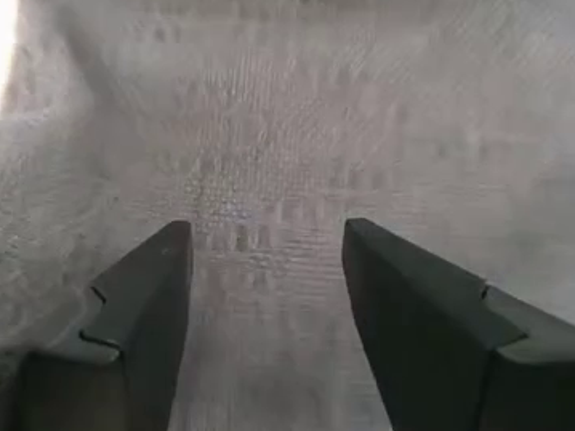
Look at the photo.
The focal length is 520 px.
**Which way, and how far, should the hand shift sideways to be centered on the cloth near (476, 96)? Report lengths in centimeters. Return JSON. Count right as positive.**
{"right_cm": 7.0}

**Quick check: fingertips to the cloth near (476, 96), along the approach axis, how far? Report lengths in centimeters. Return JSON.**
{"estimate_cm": 6.6}

